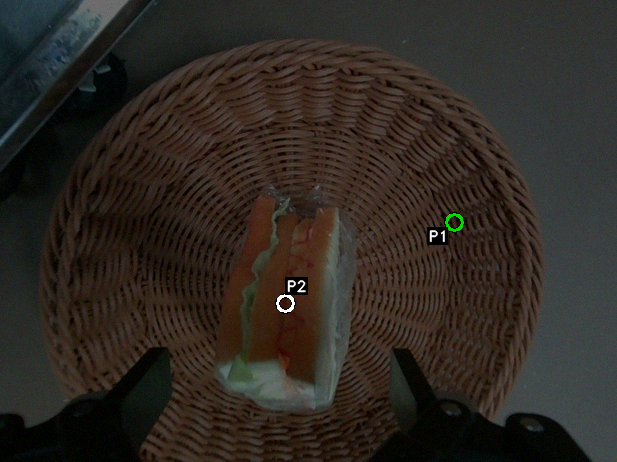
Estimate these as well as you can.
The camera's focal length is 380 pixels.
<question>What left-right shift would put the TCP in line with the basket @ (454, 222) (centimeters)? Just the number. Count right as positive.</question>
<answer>11.2</answer>
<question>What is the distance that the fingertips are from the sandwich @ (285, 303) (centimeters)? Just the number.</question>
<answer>2.4</answer>
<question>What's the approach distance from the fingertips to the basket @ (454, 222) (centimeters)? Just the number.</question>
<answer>10.2</answer>
